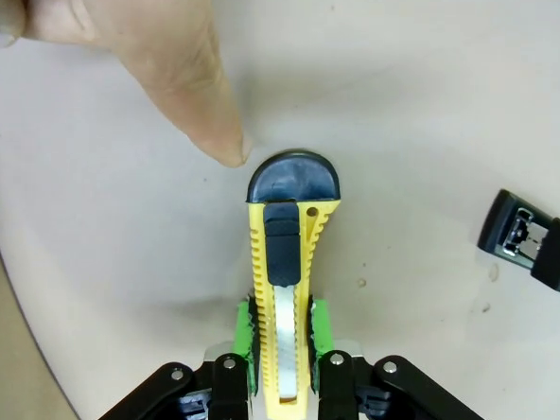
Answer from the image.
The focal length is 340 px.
yellow utility knife pixel = (284, 252)
greater camera distance (point (132, 278), point (516, 394)) = point (516, 394)
